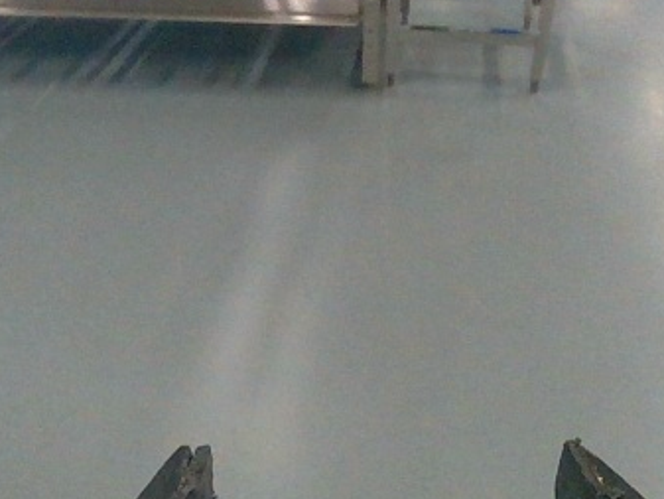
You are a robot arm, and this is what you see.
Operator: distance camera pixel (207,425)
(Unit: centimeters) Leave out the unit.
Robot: 148.8
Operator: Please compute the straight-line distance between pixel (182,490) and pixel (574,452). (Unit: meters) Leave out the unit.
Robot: 0.048
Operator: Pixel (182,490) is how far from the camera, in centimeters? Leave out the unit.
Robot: 8.2
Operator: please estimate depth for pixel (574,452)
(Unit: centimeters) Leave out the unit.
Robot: 9.7
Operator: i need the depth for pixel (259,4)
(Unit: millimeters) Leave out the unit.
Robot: 2404
